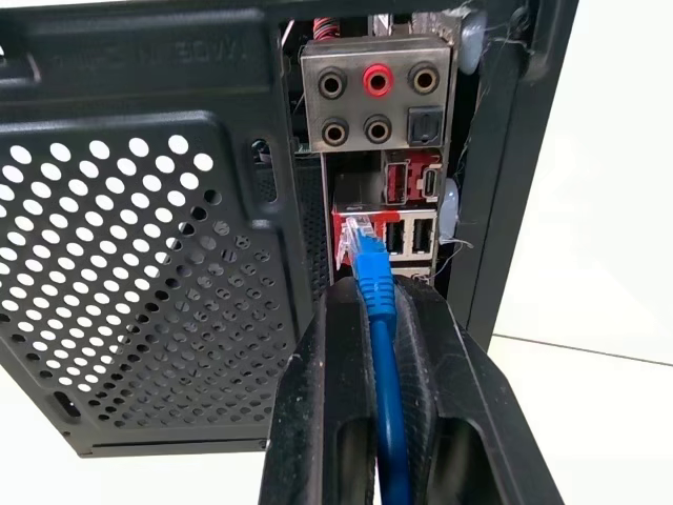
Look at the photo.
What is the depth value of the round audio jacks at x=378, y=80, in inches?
I'd estimate 4.0 inches.
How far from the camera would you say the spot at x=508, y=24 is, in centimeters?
The spot at x=508, y=24 sits about 9.3 centimeters away.
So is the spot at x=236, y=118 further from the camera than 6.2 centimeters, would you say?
yes
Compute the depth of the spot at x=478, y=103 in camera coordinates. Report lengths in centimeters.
It's 10.5 centimeters away.
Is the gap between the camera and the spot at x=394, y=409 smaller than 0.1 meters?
yes
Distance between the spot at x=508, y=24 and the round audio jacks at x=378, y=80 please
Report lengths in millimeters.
About 31 millimeters.
